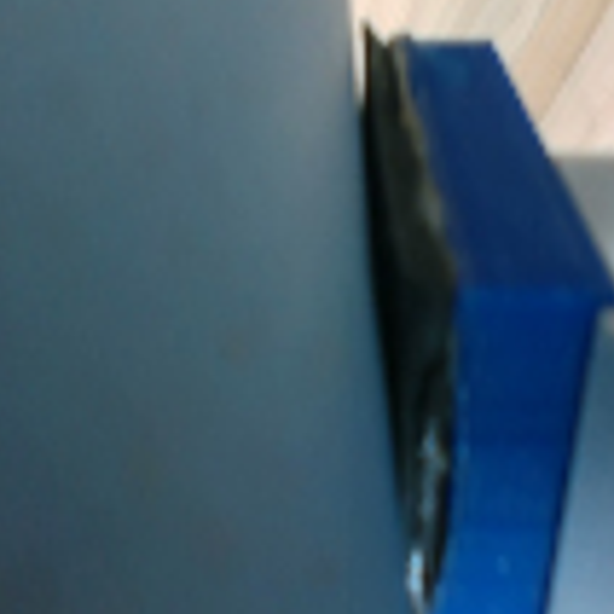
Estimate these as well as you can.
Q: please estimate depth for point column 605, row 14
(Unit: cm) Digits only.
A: 39.0
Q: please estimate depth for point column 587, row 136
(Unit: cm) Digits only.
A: 42.2
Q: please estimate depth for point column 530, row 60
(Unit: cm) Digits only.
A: 39.6
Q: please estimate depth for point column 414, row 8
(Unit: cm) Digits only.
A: 37.5
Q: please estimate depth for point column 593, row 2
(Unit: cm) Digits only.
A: 38.6
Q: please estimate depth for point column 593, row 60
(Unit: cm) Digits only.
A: 40.1
